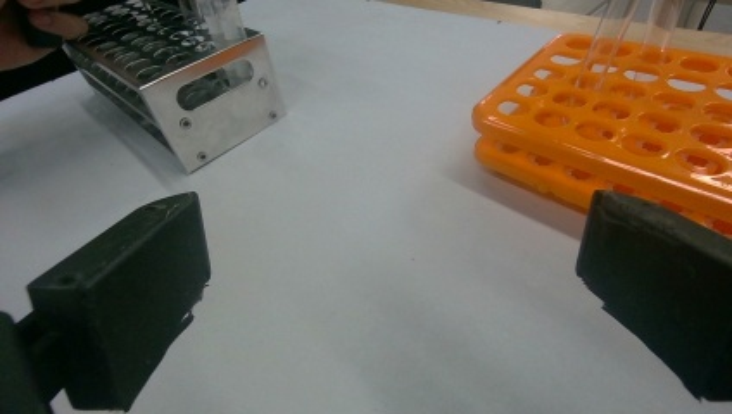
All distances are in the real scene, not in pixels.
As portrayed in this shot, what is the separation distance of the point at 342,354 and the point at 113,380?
0.428 feet

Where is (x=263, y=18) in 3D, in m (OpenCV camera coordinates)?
(-0.144, -0.267, 0.528)

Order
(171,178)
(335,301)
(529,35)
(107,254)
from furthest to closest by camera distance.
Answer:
(529,35)
(171,178)
(335,301)
(107,254)

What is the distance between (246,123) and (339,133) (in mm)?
78

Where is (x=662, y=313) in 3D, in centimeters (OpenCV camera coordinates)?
(5.4, 2.0, 6.8)

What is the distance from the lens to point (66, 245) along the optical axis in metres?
0.259

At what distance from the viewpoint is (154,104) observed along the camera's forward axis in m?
0.255

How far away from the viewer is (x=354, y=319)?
7.48 inches

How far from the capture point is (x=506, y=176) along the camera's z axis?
0.245 m

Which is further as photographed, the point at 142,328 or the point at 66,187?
the point at 66,187

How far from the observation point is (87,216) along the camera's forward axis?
0.279 m

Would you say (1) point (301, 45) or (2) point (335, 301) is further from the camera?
(1) point (301, 45)

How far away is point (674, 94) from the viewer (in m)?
0.203

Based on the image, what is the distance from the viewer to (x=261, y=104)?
31.4 centimetres

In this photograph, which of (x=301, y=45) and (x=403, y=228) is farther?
(x=301, y=45)

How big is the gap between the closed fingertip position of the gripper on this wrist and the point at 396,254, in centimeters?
10.5

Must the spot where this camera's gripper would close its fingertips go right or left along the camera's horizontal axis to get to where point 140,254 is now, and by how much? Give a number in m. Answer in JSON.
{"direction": "left", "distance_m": 0.048}

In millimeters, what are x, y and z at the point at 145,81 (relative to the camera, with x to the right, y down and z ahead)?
(-147, -84, 250)

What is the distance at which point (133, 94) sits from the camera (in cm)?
27.6

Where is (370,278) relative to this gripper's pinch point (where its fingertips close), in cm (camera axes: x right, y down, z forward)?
(-0.6, 3.3, 9.4)

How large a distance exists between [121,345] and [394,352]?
0.442ft

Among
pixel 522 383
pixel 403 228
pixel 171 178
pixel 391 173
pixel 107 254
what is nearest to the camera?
pixel 107 254

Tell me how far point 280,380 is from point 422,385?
6.5 centimetres

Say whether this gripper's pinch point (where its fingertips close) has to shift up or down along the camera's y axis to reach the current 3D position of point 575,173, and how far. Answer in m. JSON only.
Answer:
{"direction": "up", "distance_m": 0.025}

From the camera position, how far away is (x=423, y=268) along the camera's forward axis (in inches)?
8.11

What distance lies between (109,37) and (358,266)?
30.9 cm

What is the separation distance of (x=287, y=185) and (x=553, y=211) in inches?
6.90
